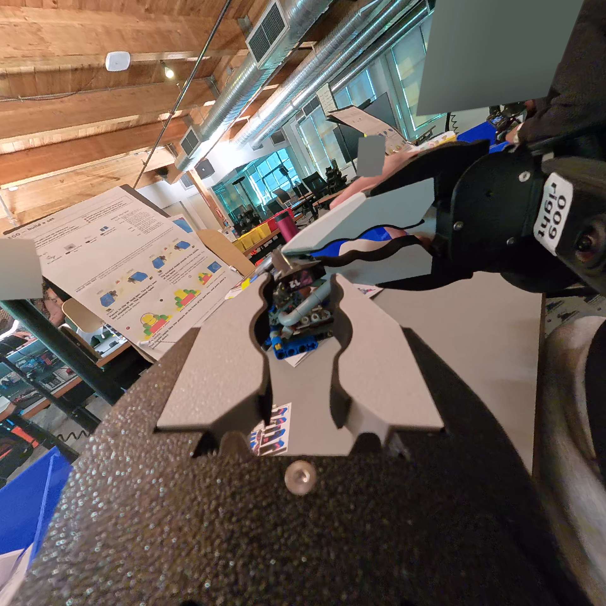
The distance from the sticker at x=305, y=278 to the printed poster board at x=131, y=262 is 59.3 centimetres.
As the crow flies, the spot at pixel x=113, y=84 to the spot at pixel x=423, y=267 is 557.6 centimetres.
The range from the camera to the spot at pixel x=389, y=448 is 6.5 centimetres.
